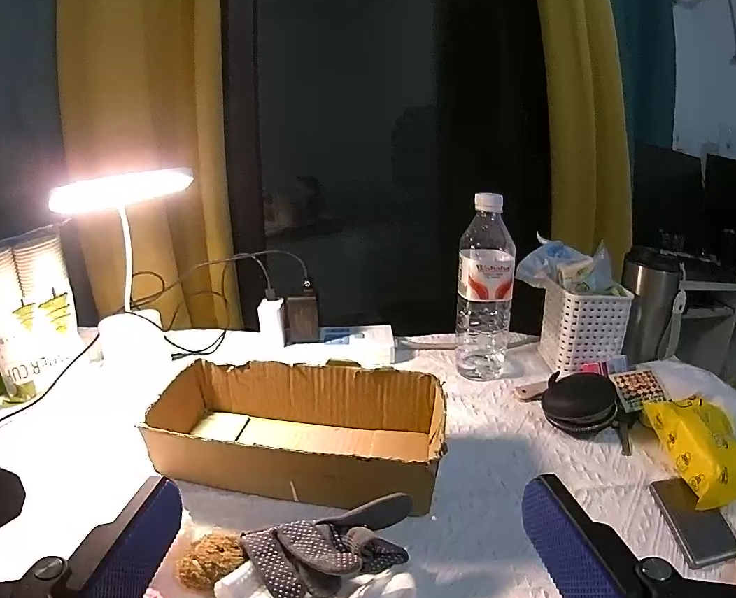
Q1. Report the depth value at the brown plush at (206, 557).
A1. 23.3 cm

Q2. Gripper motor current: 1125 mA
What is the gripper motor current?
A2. The gripper motor current is 1125 mA.

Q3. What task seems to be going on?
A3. Tidying up a table

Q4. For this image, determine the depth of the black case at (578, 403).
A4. 39.2 cm

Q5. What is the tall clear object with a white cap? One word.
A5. Bottle

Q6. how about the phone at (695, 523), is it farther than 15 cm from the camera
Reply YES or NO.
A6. YES

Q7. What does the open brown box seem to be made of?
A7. It seems to be made of cardboard.

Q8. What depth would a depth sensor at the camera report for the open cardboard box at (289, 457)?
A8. 30.2 cm

